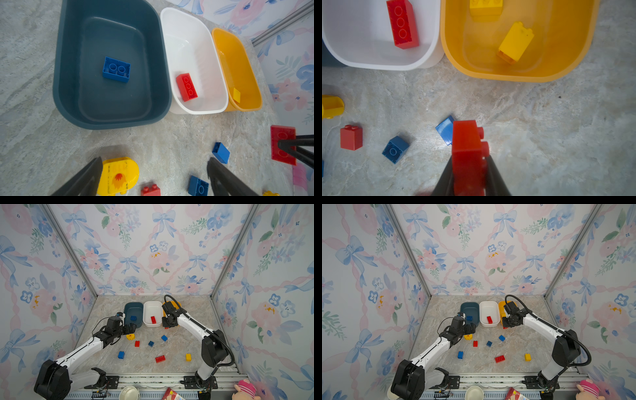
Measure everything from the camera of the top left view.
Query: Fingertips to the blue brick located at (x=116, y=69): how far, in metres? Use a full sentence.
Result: The gap between the jaw tips and the blue brick located at (x=116, y=69) is about 0.173 m.
